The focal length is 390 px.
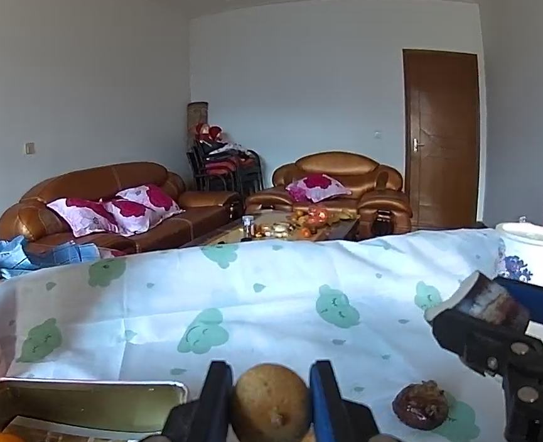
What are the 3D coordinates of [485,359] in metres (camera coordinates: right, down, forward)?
(0.085, 0.052, 0.126)

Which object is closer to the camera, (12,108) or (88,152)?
(12,108)

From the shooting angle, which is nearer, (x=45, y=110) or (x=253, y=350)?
(x=253, y=350)

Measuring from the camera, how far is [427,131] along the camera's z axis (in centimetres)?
403.8

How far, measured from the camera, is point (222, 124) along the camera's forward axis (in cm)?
465.0

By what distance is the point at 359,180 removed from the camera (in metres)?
3.818

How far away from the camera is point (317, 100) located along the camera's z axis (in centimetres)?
429.3

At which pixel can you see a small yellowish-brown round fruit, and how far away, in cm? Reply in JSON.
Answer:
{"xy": [271, 407], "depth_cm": 9.6}

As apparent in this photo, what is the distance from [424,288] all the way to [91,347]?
1.254ft

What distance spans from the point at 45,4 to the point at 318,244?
3.289 meters

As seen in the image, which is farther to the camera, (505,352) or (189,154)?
(189,154)

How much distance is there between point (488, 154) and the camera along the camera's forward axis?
3805 mm

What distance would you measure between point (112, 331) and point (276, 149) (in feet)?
14.009

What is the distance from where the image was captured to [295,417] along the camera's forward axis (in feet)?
0.314

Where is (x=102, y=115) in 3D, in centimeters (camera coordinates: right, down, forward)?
(-154.2, -101.3, 321.6)

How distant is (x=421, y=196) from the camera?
163.99 inches

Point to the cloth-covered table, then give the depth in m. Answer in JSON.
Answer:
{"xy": [218, 311], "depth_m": 0.390}

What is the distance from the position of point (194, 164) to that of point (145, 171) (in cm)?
92.4

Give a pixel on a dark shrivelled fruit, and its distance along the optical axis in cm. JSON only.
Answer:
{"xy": [419, 401], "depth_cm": 22.1}

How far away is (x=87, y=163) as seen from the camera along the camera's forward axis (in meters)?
3.066
